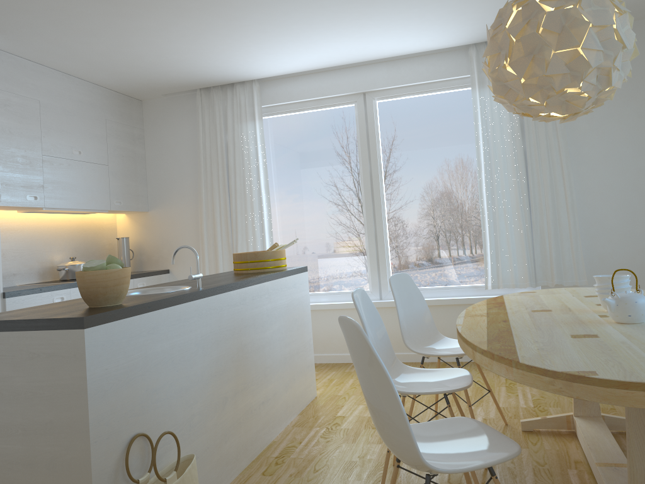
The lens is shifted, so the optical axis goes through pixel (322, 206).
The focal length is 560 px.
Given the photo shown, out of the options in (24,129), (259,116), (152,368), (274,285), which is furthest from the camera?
(259,116)

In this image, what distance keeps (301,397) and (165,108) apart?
3330 mm

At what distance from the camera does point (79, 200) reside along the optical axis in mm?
4752

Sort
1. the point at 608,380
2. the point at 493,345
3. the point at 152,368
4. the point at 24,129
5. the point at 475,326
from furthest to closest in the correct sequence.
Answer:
the point at 24,129
the point at 475,326
the point at 152,368
the point at 493,345
the point at 608,380

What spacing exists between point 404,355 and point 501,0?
2.99 metres

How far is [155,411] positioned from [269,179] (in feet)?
11.3

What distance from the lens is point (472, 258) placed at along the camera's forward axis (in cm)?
489

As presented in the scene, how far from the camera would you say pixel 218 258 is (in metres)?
5.35

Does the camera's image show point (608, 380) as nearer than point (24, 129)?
Yes

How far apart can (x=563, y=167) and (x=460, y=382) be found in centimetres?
271

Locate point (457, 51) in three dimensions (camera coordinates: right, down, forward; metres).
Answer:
(1.19, -1.36, 4.89)

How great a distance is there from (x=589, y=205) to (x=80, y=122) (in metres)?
4.35

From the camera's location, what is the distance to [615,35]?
89.6 inches

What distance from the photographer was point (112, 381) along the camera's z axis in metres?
1.94

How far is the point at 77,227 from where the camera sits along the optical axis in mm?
5249

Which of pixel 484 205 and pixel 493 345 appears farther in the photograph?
pixel 484 205

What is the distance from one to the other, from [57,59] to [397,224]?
3145 millimetres

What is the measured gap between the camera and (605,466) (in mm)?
2365

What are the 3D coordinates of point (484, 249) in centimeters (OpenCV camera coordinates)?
(137, 36, 474)

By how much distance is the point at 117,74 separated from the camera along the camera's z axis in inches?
192

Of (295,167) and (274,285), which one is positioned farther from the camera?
(295,167)

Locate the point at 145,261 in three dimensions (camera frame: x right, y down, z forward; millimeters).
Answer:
(-1807, 563, 5702)

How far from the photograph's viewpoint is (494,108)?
471cm
